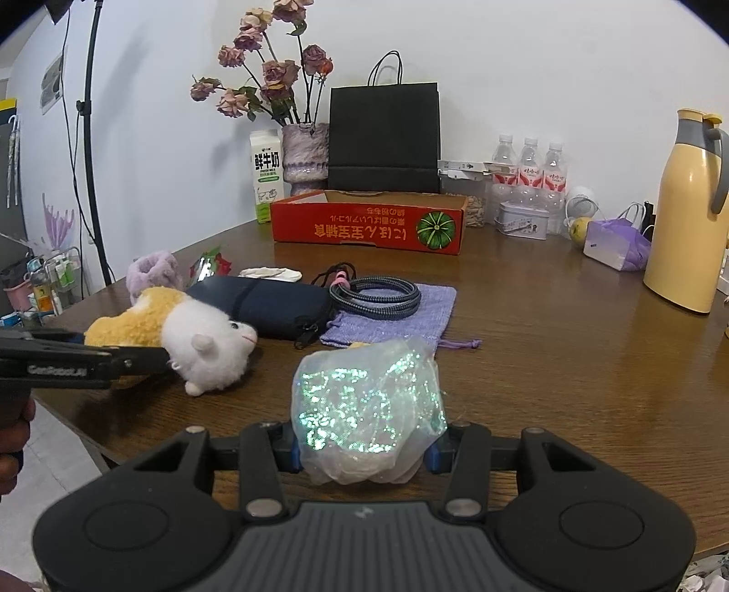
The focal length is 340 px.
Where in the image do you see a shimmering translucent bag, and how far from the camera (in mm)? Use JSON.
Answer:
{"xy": [369, 396], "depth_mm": 105}

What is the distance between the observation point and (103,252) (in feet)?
2.44

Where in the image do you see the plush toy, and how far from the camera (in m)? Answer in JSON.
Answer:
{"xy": [200, 337], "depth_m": 0.197}

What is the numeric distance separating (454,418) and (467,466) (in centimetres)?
13.0

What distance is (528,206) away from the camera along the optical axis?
662 mm

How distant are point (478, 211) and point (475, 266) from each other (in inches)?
12.08

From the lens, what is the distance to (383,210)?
49.8 cm

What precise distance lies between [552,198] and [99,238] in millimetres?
1201

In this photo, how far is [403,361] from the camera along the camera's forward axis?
0.368 feet

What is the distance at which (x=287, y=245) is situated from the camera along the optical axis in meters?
0.57

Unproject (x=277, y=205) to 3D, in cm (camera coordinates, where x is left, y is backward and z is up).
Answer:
(15.3, -54.7, 21.5)

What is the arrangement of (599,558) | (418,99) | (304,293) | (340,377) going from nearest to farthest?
1. (599,558)
2. (340,377)
3. (304,293)
4. (418,99)

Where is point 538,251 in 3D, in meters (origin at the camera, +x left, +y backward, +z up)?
(-0.315, -0.550, 0.141)

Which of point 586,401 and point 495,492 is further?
point 586,401

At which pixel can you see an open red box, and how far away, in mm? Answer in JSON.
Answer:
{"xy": [369, 223], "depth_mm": 517}

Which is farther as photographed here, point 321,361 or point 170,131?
point 170,131

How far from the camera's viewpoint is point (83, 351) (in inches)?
5.41

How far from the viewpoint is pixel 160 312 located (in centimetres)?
21.3

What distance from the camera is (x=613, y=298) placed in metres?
0.37

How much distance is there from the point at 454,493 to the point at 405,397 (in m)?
0.04
